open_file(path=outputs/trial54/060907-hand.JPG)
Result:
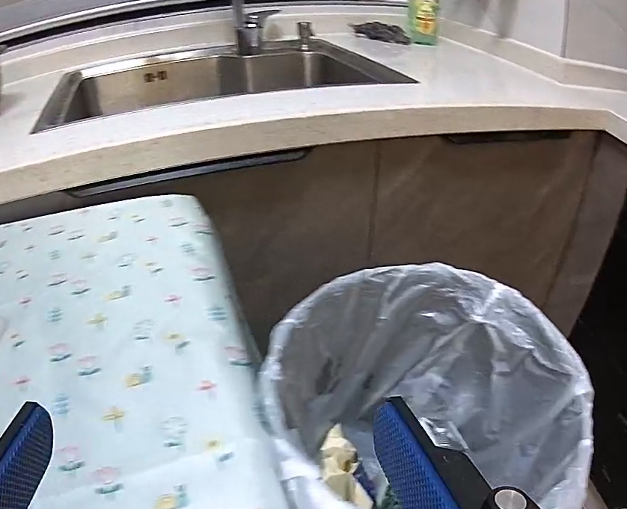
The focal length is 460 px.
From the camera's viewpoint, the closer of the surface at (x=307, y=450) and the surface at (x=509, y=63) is the surface at (x=307, y=450).
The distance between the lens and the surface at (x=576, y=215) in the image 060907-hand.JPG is eighty-six centimetres.
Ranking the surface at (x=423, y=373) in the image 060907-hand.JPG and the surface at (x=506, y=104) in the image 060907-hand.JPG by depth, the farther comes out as the surface at (x=506, y=104) in the image 060907-hand.JPG.
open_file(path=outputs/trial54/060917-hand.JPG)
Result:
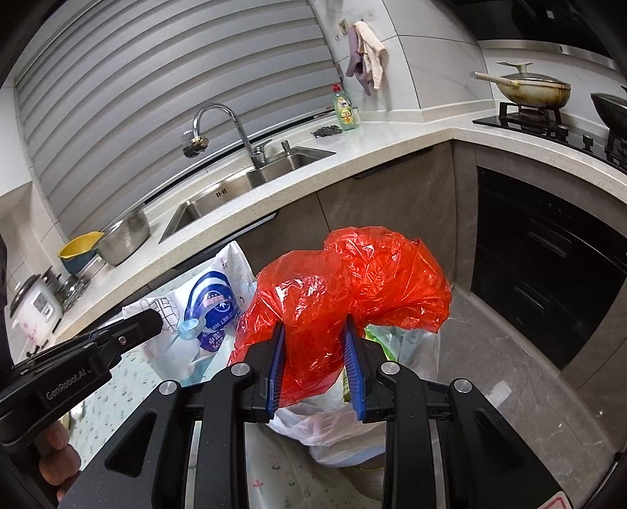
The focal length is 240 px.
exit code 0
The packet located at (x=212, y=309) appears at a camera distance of sixteen centimetres.
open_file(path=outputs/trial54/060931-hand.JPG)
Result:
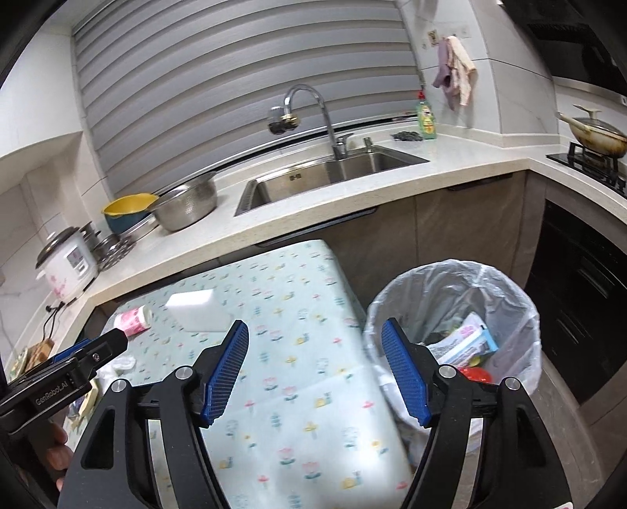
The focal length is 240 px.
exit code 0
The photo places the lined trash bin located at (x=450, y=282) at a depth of thirty-six centimetres.
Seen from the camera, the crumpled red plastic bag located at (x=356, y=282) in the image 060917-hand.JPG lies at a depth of thirteen centimetres.
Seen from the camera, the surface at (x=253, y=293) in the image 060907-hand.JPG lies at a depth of sixty-seven centimetres.
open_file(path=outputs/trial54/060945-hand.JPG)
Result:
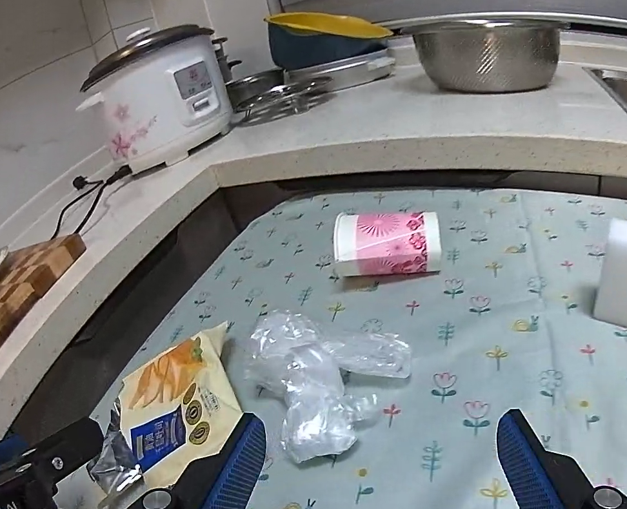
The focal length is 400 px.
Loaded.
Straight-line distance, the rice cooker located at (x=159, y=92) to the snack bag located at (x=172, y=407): fifty-one centimetres.
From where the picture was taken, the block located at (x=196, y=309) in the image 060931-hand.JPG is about thirty-four centimetres away.
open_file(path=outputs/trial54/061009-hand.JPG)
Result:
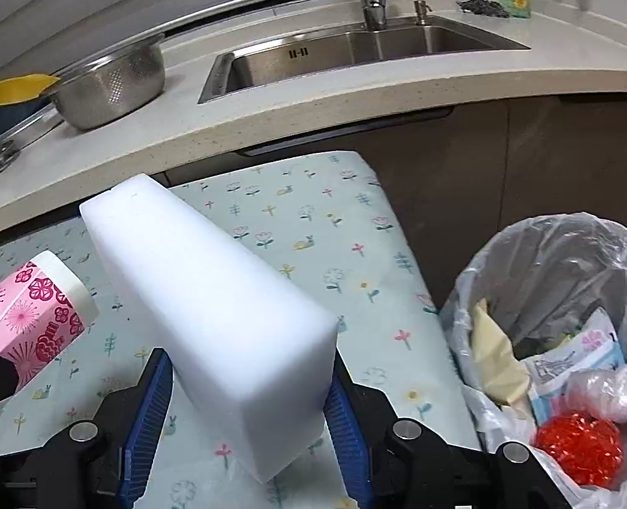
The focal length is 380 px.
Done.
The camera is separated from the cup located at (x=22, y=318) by thirteen centimetres.
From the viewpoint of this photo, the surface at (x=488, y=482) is seven centimetres away.
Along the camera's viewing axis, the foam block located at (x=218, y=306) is nine centimetres out.
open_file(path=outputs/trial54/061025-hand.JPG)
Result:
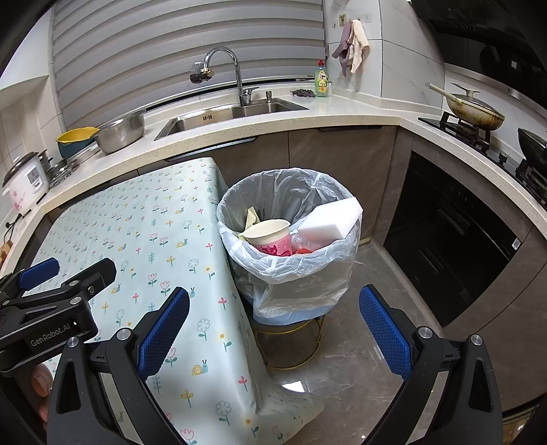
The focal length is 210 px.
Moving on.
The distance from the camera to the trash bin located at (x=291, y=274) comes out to twenty-eight centimetres.
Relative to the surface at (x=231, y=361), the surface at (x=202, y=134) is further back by thirty-seven centimetres.
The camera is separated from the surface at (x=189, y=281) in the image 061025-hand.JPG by twenty-six centimetres.
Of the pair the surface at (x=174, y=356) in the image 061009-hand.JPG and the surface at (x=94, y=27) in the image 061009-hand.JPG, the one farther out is the surface at (x=94, y=27) in the image 061009-hand.JPG.
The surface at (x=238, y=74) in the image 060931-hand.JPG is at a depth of seventy-six centimetres.
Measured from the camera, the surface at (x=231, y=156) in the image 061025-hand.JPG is sixty-four centimetres away.
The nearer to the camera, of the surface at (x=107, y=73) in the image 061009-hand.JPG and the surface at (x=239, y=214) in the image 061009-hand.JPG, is the surface at (x=239, y=214) in the image 061009-hand.JPG.
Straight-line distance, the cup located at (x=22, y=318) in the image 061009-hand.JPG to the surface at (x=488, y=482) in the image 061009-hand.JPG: eighteen centimetres.
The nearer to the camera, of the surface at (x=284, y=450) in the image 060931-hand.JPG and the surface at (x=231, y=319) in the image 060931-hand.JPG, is the surface at (x=284, y=450) in the image 060931-hand.JPG.
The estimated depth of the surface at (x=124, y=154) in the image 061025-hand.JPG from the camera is fifty-six centimetres.
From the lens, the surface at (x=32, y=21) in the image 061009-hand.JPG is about seventy centimetres away.
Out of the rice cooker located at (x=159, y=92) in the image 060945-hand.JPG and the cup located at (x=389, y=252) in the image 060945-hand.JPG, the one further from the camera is the rice cooker.
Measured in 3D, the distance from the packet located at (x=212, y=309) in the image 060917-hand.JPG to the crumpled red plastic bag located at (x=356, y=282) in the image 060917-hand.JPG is ten centimetres.
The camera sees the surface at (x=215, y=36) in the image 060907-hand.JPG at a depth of ninety-five centimetres.
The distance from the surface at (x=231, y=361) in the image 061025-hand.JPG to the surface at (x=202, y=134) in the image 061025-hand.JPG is fifty-eight centimetres.
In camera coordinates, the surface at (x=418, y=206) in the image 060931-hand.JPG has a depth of fifty-seven centimetres.
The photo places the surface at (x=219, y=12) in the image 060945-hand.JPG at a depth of ninety-nine centimetres.
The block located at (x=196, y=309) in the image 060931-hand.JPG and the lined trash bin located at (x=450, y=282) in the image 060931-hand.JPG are forty-one centimetres apart.
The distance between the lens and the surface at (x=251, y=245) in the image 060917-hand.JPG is fifty-nine centimetres.
